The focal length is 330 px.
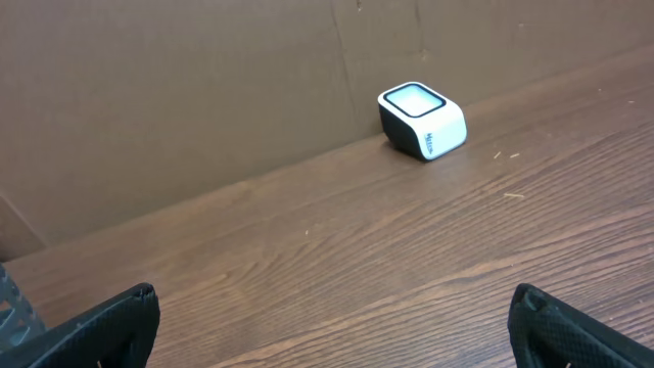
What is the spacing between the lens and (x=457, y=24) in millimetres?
592

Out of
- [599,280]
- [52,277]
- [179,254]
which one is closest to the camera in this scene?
[599,280]

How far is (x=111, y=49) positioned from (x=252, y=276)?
0.430 m

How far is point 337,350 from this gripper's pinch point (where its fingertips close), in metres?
0.208

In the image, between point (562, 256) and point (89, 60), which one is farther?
point (89, 60)

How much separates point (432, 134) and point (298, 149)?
0.853 ft

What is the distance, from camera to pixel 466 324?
0.868 ft

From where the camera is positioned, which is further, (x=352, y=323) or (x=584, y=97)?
(x=584, y=97)

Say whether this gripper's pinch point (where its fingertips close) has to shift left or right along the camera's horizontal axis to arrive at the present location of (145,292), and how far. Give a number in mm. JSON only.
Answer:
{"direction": "left", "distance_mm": 48}

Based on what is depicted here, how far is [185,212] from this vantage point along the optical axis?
22.93 inches

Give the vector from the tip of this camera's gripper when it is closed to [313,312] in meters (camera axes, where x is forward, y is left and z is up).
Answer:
(0.222, 0.014, -0.088)

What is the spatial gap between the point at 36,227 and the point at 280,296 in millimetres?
588

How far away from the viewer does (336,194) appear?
0.494 metres

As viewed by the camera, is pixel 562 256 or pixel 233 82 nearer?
pixel 562 256

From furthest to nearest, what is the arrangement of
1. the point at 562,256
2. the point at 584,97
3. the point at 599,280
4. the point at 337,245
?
the point at 584,97 > the point at 337,245 > the point at 562,256 > the point at 599,280

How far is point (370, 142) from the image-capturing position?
624mm

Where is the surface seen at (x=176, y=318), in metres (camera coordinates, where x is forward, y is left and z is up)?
(0.360, 0.166, -0.146)

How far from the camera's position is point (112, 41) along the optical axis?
0.514 m

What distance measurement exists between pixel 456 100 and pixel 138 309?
0.673 m

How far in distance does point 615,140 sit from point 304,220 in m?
0.418

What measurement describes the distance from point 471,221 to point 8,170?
754mm

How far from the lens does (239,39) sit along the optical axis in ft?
1.776

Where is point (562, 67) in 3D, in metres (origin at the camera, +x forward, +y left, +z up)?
(0.668, -0.476, 0.238)

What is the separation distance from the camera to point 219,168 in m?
0.631

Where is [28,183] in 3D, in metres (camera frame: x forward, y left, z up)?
(0.592, 0.542, 0.002)

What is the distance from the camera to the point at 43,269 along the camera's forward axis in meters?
0.540

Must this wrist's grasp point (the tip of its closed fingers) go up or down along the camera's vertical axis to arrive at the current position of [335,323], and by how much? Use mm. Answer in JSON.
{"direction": "down", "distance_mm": 92}
